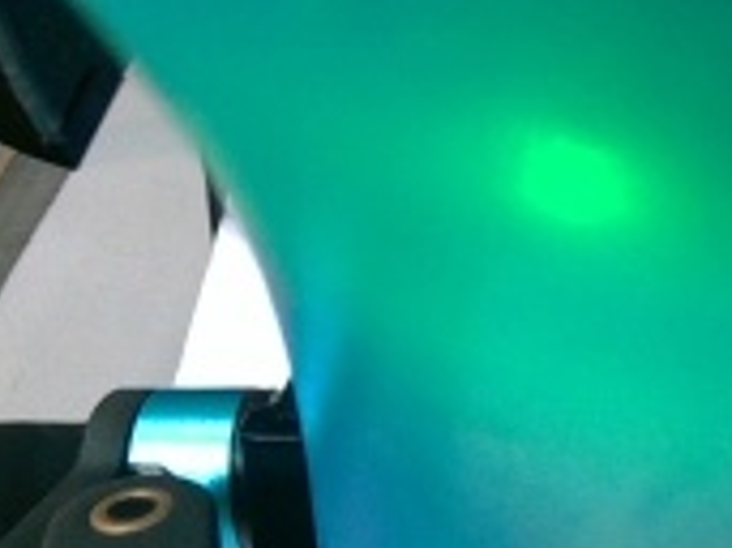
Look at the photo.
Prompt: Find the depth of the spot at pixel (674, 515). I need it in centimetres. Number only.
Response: 5.5

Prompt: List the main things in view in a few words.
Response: Blurry green-blue curved object, dark mechanical part with a shiny blue band, pale grey surface

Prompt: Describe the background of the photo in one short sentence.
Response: The background shows a plain pale grey area, a bright white patch and some dark shapes.

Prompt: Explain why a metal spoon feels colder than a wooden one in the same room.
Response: Metal conducts heat away from your hand faster than wood does.

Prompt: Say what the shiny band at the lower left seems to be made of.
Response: It seems to be made of metal with a blue finish.

